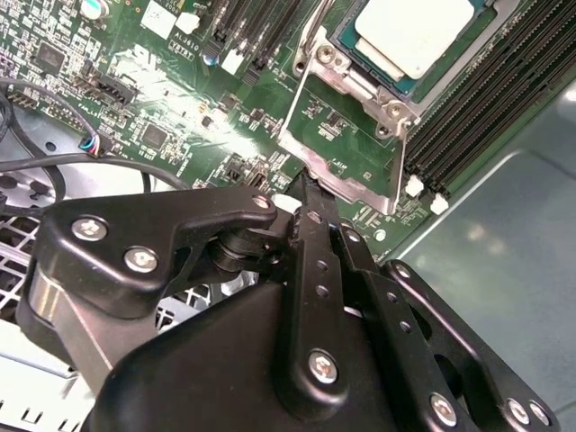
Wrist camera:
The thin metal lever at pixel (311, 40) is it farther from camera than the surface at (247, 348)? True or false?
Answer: true
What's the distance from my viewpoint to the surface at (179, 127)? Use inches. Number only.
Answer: 7.5
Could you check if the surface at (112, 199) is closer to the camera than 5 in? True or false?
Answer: true
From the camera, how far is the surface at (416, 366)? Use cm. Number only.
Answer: 7.3
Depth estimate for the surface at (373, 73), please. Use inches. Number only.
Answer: 6.8
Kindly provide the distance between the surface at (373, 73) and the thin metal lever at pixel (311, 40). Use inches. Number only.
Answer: 1.3
